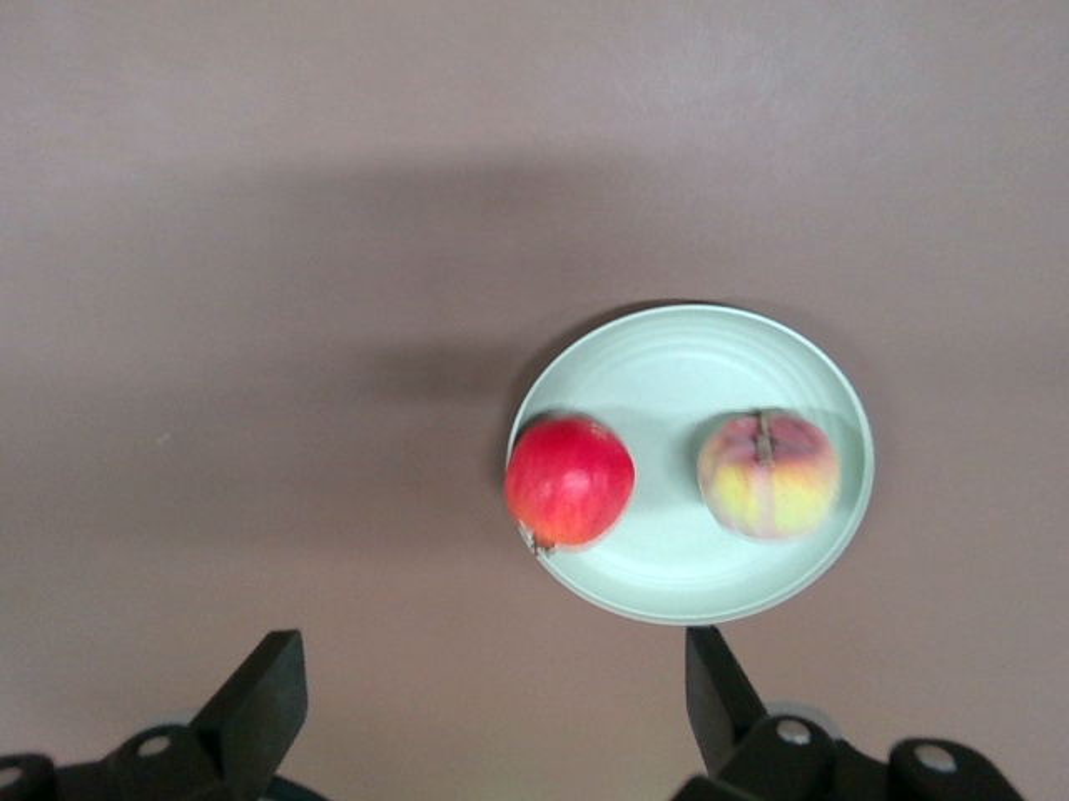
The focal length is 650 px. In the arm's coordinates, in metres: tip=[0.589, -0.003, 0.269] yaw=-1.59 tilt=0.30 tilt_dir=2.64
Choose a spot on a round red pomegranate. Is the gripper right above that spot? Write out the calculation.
Round red pomegranate: pixel (570, 474)
Where the gripper would land: (574, 345)
Error right in the picture ≈ 0.003 m
Error up in the picture ≈ -0.059 m
Picture right, in the arm's axes = (cos(yaw), sin(yaw)) = (cos(-1.59), sin(-1.59)) = (-0.019, -1.000)
Picture up, in the arm's axes = (-sin(yaw), cos(yaw)) = (1.000, -0.019)
Move = error right × picture right + error up × picture up = 0.003 × (-0.019, -1.000) + (-0.059) × (1.000, -0.019) = (-0.059, -0.002) m
New position = tip + move = (0.589, -0.003) + (-0.059, -0.002) = (0.530, -0.005) m
Length of the move = √((-0.059)² + (-0.002)²) = 0.059 m
Lined up (within 0.02 m)? 0.059 ≥ 0.02, so no
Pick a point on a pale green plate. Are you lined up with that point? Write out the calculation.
Pale green plate: pixel (662, 371)
Where the gripper would land: (574, 345)
Error right in the picture ≈ 0.056 m
Error up in the picture ≈ -0.019 m
Picture right, in the arm's axes = (cos(yaw), sin(yaw)) = (cos(-1.59), sin(-1.59)) = (-0.019, -1.000)
Picture up, in the arm's axes = (-sin(yaw), cos(yaw)) = (1.000, -0.019)
Move = error right × picture right + error up × picture up = 0.056 × (-0.019, -1.000) + (-0.019) × (1.000, -0.019) = (-0.020, -0.056) m
New position = tip + move = (0.589, -0.003) + (-0.020, -0.056) = (0.569, -0.059) m
Length of the move = √((-0.020)² + (-0.056)²) = 0.059 m
Lined up (within 0.02 m)? 0.059 ≥ 0.02, so no
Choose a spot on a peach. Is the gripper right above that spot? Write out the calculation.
Peach: pixel (770, 463)
Where the gripper would land: (574, 345)
Error right in the picture ≈ 0.116 m
Error up in the picture ≈ -0.051 m
Picture right, in the arm's axes = (cos(yaw), sin(yaw)) = (cos(-1.59), sin(-1.59)) = (-0.019, -1.000)
Picture up, in the arm's axes = (-sin(yaw), cos(yaw)) = (1.000, -0.019)
Move = error right × picture right + error up × picture up = 0.116 × (-0.019, -1.000) + (-0.051) × (1.000, -0.019) = (-0.053, -0.115) m
New position = tip + move = (0.589, -0.003) + (-0.053, -0.115) = (0.536, -0.118) m
Length of the move = √((-0.053)² + (-0.115)²) = 0.127 m
Lined up (within 0.02 m)? 0.127 ≥ 0.02, so no
